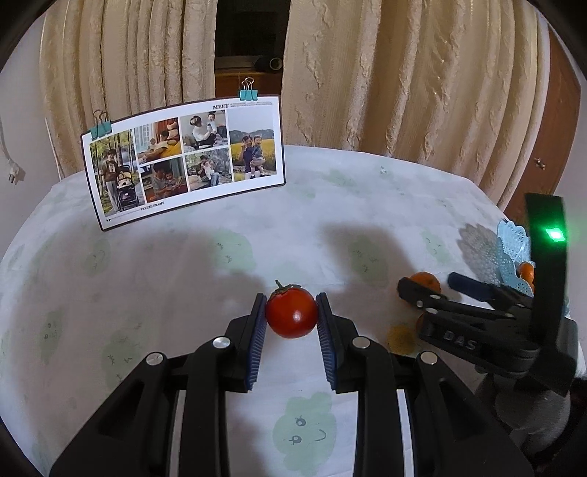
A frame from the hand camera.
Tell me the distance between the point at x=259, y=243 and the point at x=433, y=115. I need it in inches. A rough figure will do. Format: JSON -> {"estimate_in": 27}
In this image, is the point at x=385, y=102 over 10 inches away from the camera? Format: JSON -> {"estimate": true}
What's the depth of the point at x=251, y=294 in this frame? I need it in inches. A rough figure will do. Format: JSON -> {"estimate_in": 8}
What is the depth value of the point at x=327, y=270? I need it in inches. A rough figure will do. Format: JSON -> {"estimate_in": 9}
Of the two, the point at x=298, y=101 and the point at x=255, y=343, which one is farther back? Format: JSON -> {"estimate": "point at x=298, y=101"}
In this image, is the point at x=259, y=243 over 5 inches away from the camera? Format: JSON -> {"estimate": true}
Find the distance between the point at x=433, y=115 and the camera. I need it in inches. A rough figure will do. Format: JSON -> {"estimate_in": 21}
